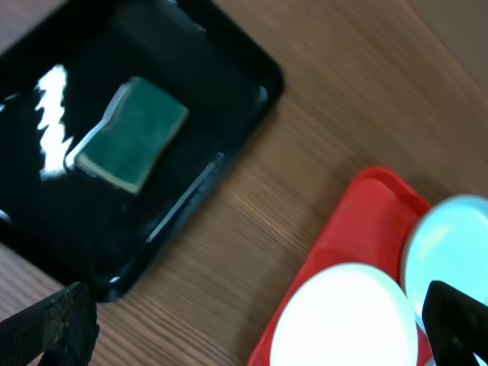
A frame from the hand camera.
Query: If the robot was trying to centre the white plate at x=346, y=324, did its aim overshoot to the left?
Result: yes
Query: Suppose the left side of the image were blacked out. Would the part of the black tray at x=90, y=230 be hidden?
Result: yes
